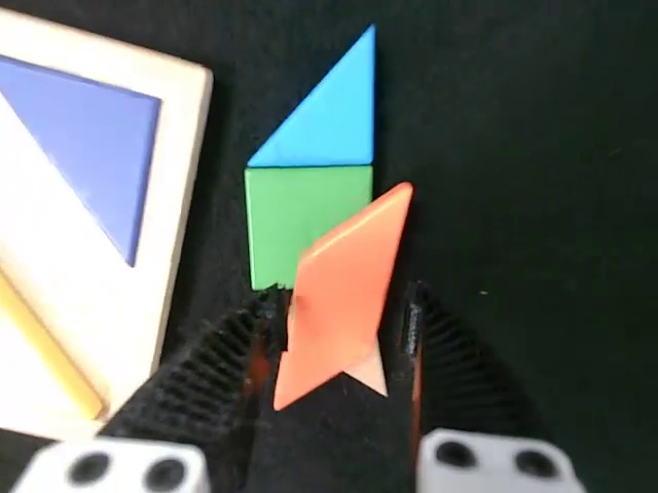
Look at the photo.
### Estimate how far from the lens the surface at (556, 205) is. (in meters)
around 0.144 m

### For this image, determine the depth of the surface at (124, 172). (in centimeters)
around 13.6 cm

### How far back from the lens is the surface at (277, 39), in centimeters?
around 13.2 cm

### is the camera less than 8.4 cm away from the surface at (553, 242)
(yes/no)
no

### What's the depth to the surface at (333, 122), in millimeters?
around 130 mm

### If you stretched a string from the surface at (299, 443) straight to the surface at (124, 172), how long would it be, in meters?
around 0.106 m

